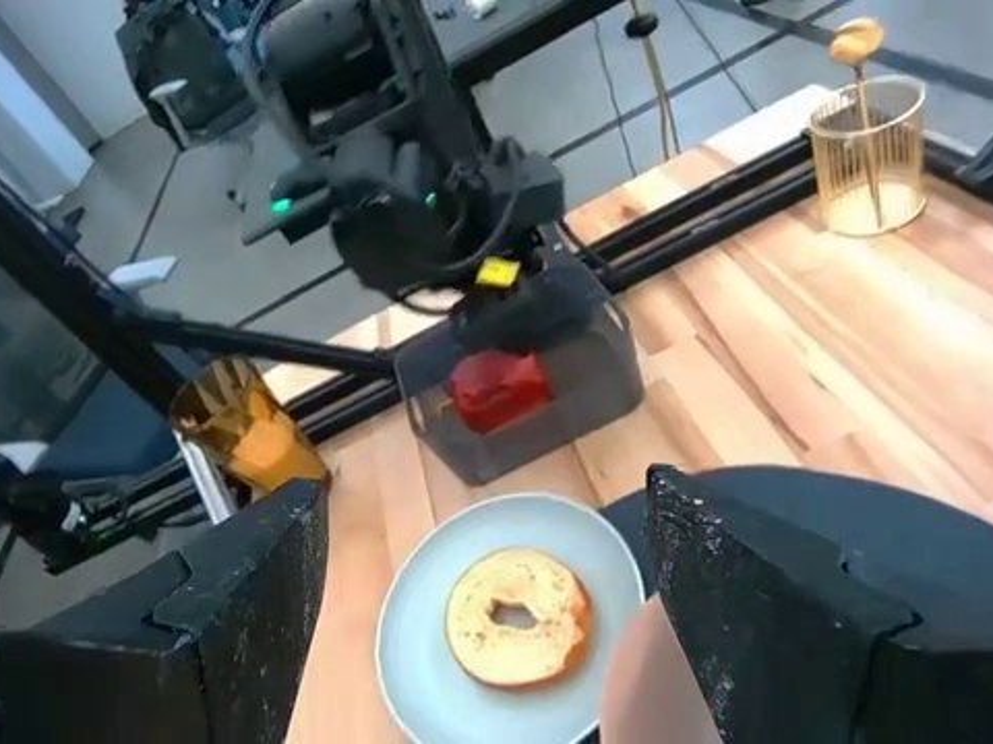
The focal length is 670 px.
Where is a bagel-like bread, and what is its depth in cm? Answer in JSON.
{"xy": [512, 658], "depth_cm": 43.5}
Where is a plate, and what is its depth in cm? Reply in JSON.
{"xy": [447, 709], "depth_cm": 44.5}
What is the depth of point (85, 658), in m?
0.045
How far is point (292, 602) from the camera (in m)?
0.086
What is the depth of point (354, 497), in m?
0.648
